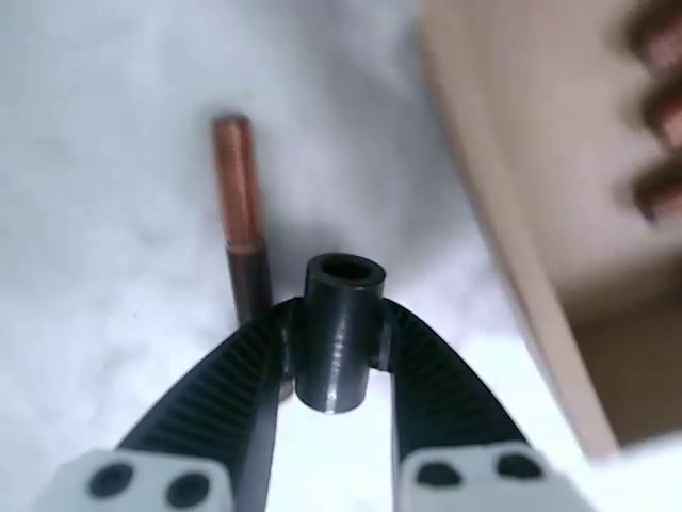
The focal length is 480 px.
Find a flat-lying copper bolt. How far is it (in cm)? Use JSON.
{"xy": [240, 204], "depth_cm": 11.2}
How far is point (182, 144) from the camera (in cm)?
11.2
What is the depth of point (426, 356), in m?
0.105
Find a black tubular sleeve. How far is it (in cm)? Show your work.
Pixel: (341, 341)
Endpoints: (328, 413), (350, 255)
Size in the image = √((350 - 328)² + (413 - 255)²) = 160 px
Real size ≈ 4.0 cm
Depth = focal length × real size / size in the image = 480 × 4.0 / 160 = 12.0 cm
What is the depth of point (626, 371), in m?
0.118
